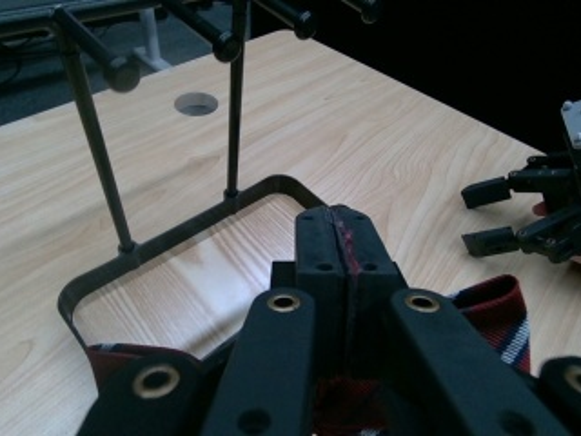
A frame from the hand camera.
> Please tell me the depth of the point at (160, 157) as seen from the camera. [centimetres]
About 38.4 centimetres.
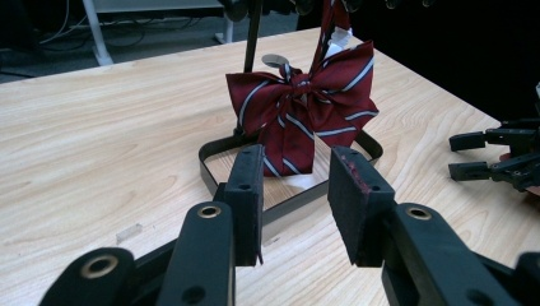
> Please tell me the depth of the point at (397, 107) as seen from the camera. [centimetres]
About 45.3 centimetres.
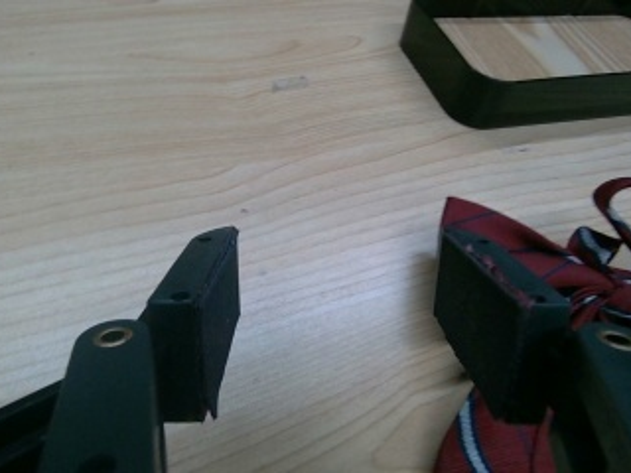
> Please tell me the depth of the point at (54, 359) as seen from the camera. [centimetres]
About 13.5 centimetres.
